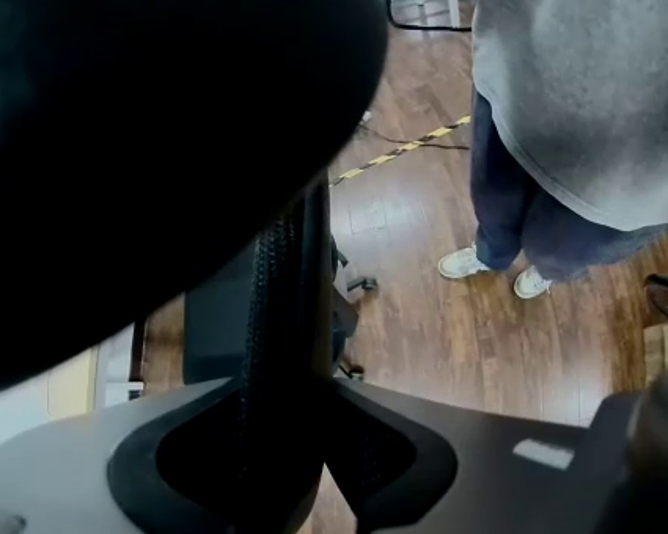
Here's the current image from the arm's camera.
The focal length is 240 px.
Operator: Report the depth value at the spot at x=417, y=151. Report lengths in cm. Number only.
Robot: 109.8
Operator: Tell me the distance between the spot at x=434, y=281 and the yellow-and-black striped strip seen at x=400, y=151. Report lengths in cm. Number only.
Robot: 66.0
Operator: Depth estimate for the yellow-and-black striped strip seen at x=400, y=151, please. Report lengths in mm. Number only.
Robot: 1129
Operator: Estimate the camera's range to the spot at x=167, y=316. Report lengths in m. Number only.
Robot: 1.258
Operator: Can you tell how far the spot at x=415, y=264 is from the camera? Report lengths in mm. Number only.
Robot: 943
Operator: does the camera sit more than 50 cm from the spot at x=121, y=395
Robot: Yes.
